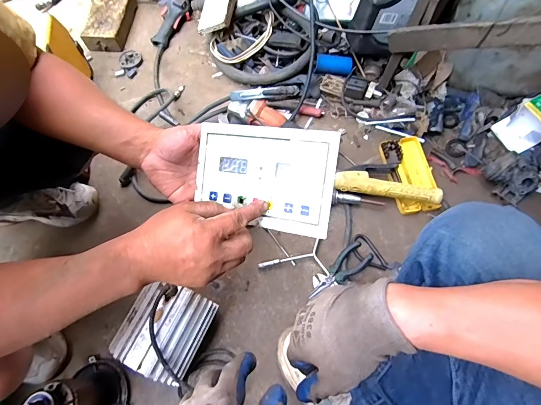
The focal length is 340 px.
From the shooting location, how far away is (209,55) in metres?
0.983

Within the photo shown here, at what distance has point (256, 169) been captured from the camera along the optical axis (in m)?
0.412

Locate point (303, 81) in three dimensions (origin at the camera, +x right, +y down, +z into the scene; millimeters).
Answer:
(87, -326, 914)

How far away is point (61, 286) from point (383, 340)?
11.60 inches

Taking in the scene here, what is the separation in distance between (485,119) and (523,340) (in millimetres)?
717

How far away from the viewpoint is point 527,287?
29.9 centimetres

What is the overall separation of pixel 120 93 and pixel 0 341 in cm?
79.9

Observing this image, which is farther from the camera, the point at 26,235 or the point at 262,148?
the point at 26,235

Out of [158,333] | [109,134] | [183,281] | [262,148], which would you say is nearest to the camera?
[183,281]

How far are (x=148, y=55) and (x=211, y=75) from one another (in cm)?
19.9

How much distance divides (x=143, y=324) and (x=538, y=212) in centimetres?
85.5

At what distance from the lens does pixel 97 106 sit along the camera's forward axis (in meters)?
0.448

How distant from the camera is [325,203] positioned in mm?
390

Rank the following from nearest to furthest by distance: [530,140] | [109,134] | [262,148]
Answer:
1. [262,148]
2. [109,134]
3. [530,140]

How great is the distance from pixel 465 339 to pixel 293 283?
49.2cm

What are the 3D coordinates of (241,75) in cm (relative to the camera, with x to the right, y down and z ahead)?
(-8.0, -34.9, 92.7)

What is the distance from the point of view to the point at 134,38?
100.5cm

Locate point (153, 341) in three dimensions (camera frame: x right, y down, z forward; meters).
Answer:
(-0.195, 0.231, 0.567)

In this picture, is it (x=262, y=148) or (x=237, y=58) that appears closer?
(x=262, y=148)

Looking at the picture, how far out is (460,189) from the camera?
2.700ft

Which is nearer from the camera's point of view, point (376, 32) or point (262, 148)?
point (262, 148)

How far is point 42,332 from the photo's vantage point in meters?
0.317

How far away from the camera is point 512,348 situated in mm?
274
